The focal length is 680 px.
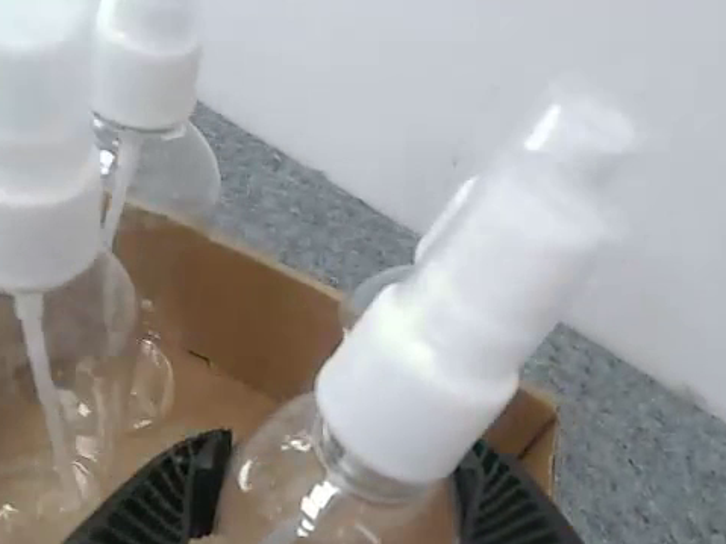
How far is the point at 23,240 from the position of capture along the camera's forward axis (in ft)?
0.32

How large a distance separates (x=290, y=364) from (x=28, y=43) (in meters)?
0.15

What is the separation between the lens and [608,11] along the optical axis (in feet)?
0.85

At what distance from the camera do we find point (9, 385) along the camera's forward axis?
120 millimetres

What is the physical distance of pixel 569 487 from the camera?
0.25 m

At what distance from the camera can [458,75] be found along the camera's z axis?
295 millimetres

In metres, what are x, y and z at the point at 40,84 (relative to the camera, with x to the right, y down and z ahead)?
(-0.041, -0.024, 0.087)

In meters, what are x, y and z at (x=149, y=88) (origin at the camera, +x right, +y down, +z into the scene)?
(-0.042, -0.036, 0.137)

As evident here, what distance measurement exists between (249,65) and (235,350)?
0.17m

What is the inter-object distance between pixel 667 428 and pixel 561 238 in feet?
0.85

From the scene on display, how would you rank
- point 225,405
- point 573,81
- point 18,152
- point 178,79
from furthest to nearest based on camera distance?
point 573,81 > point 225,405 > point 178,79 > point 18,152

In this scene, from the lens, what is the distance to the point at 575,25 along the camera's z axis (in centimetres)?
26.6

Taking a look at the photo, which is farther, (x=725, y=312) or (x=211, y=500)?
(x=725, y=312)

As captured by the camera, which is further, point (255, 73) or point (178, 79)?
point (255, 73)

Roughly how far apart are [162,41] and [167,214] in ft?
0.14

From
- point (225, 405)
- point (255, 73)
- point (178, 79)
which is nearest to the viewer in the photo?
point (178, 79)

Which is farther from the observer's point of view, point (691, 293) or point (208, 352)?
point (691, 293)

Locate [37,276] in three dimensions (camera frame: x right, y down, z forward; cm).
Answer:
(-5.0, 0.1, 10.4)

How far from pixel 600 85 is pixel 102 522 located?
0.807 feet

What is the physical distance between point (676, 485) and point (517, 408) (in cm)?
11.6

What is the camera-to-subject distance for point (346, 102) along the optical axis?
0.33 metres

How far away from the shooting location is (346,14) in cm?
30.5

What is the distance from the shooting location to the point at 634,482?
266mm
